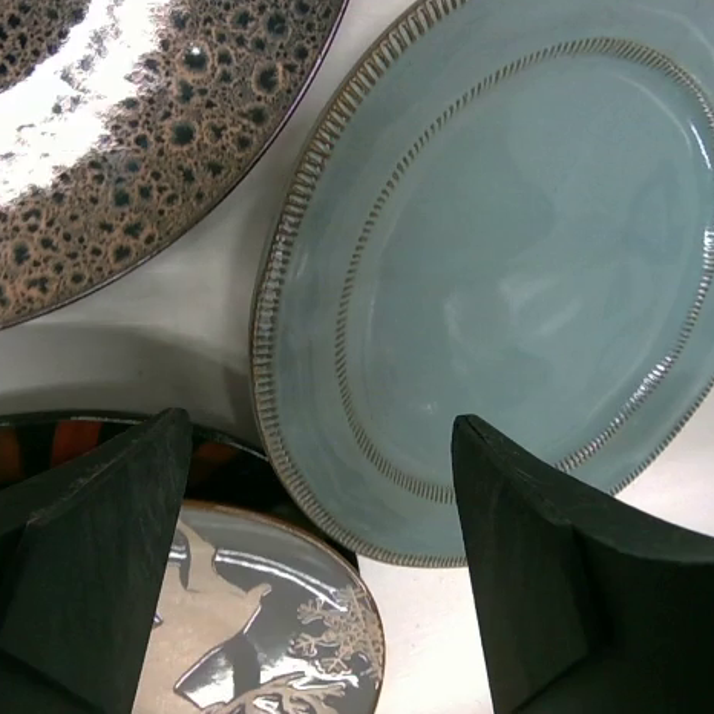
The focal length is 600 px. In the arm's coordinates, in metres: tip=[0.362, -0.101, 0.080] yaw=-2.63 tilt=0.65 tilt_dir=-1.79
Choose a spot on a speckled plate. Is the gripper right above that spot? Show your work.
Speckled plate: pixel (40, 163)
Going straight down, the gripper lands at: (281, 383)
Error right in the picture: about -0.051 m
Error up in the picture: about 0.061 m
Picture right, in the arm's axes = (cos(yaw), sin(yaw)) = (cos(-2.63), sin(-2.63)) = (-0.872, -0.490)
Picture up, in the arm's axes = (-sin(yaw), cos(yaw)) = (0.490, -0.872)
Move = error right * picture right + error up * picture up = -0.051 * (-0.872, -0.490) + 0.061 * (0.490, -0.872) = (0.074, -0.028) m
New position = tip + move = (0.362, -0.101) + (0.074, -0.028) = (0.436, -0.129) m
Distance to move = sqrt(0.074^2 + (-0.028)^2) = 0.079 m
Lined up (within 0.02 m)? 0.079 >= 0.02, so no
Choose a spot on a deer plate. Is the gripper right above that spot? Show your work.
Deer plate: pixel (270, 622)
Going straight down, the gripper lands at: (281, 383)
Error right in the picture: about -0.005 m
Error up in the picture: about -0.104 m
Picture right, in the arm's axes = (cos(yaw), sin(yaw)) = (cos(-2.63), sin(-2.63)) = (-0.872, -0.490)
Picture up, in the arm's axes = (-sin(yaw), cos(yaw)) = (0.490, -0.872)
Move = error right * picture right + error up * picture up = -0.005 * (-0.872, -0.490) + (-0.104) * (0.490, -0.872) = (-0.047, 0.093) m
New position = tip + move = (0.362, -0.101) + (-0.047, 0.093) = (0.315, -0.008) m
Distance to move = sqrt((-0.047)^2 + 0.093^2) = 0.104 m
Lined up (within 0.02 m)? 0.104 >= 0.02, so no
